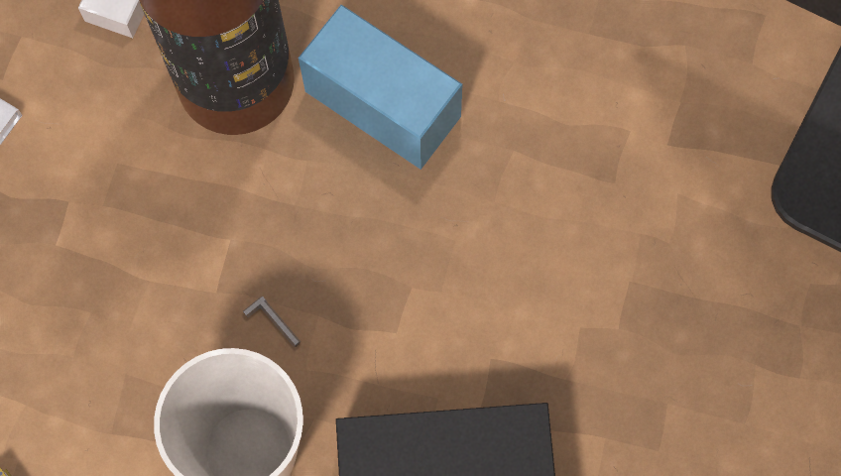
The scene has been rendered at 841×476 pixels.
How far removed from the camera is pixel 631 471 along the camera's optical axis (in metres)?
0.929

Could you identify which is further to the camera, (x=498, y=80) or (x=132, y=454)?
(x=498, y=80)

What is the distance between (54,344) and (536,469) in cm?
30.7

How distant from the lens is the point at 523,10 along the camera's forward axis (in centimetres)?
101.9

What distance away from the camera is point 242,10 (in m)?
0.841

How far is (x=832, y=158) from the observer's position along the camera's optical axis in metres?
0.976

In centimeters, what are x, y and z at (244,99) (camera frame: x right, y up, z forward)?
(-10.7, 8.4, 94.4)

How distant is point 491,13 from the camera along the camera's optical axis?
1.018 metres

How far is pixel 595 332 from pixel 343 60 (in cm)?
22.7

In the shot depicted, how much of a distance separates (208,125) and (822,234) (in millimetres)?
391

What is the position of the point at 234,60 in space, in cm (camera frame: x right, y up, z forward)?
(-10.6, 10.1, 88.9)

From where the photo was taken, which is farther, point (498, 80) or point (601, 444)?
point (498, 80)

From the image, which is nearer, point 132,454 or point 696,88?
point 132,454

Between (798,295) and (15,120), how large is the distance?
508 mm

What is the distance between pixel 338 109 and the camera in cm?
98.8

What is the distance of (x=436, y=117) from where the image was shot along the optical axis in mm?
938

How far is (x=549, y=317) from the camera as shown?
95.7 centimetres
